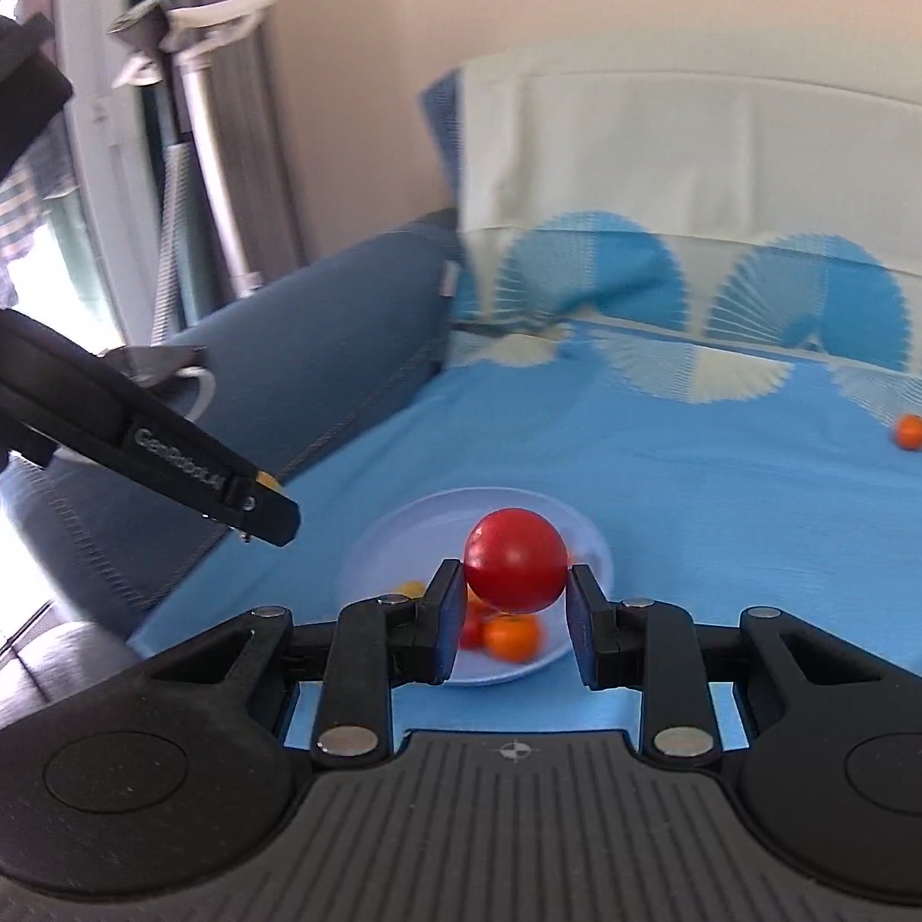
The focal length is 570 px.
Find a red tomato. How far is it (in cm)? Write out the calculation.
Position in the image: (513, 552)
Edges: (515, 508), (515, 613)
Size in the image = 613 - 508 = 105 px
Actual size ≈ 2.5 cm
Depth = focal length * actual size / size in the image = 570 * 2.5 / 105 = 13.6 cm
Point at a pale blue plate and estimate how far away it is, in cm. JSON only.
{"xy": [407, 542], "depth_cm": 45.4}
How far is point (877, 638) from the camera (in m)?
0.326
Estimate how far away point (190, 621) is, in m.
0.359
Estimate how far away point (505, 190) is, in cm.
70.2
